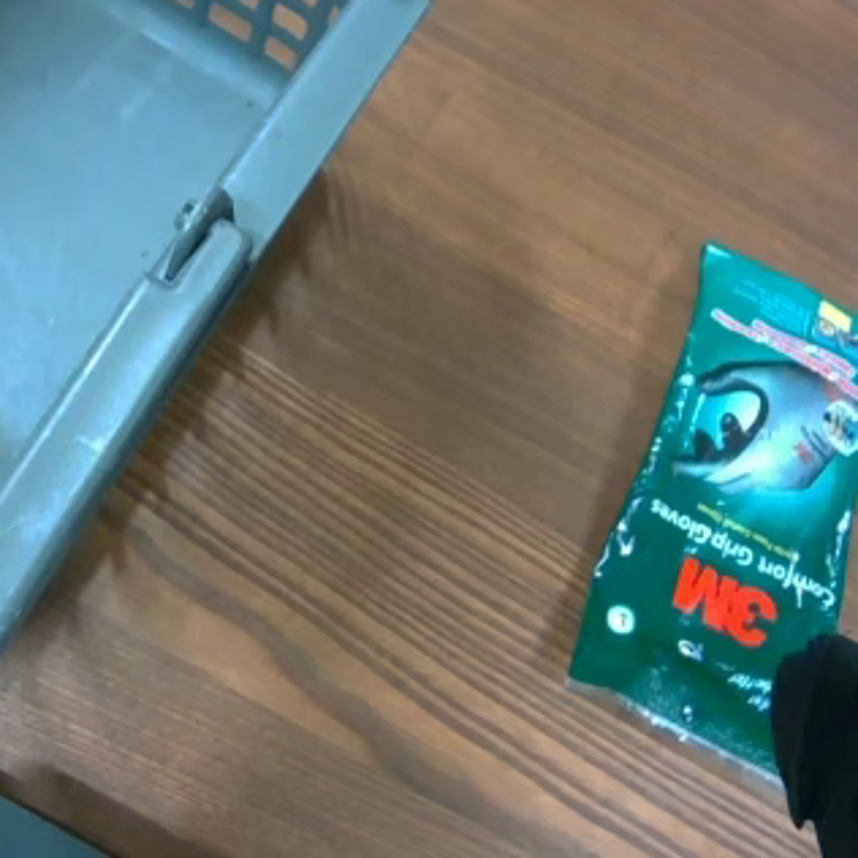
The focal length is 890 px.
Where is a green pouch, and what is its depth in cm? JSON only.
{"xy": [723, 563], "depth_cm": 47.2}
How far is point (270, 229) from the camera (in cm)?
18.5
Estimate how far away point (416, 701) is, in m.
0.43
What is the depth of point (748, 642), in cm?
46.2
